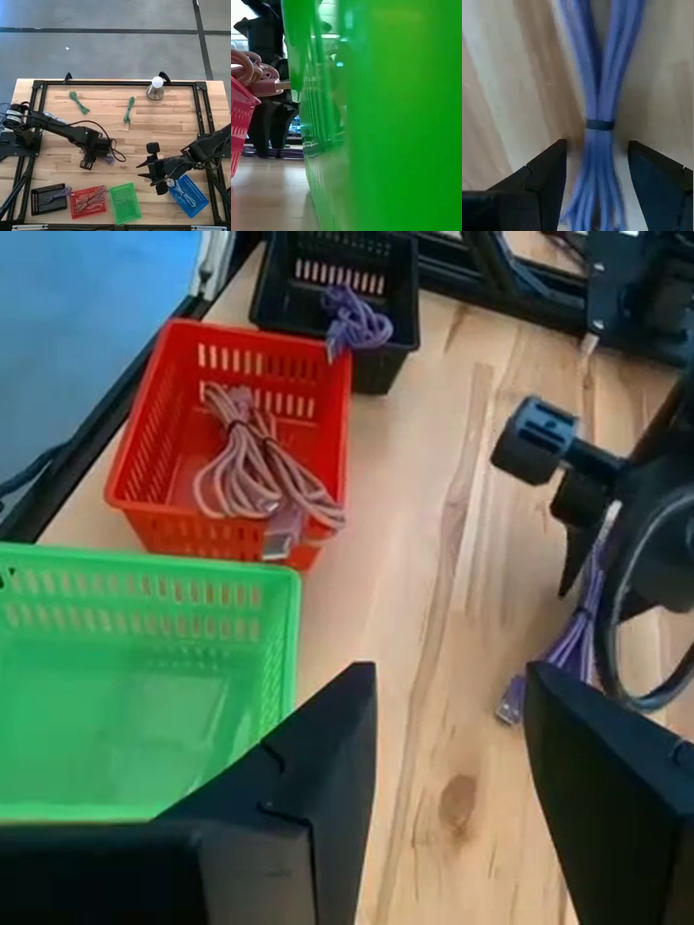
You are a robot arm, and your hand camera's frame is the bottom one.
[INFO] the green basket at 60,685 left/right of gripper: left
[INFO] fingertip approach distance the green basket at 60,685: 16.2 cm
